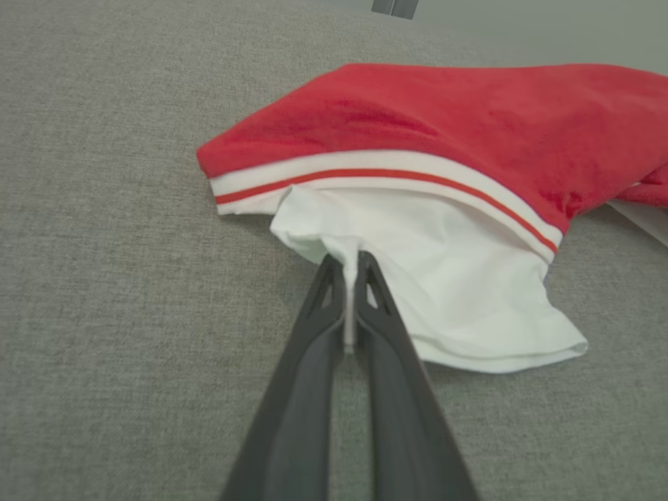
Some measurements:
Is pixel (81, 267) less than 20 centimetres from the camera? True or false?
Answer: true
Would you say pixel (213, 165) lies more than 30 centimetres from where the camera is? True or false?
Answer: false
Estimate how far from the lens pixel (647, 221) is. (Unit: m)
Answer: 0.199 metres
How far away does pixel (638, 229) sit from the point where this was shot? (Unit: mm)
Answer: 197 millimetres
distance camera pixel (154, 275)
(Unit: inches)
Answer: 5.2 inches
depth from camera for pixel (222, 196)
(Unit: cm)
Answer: 14.2 centimetres
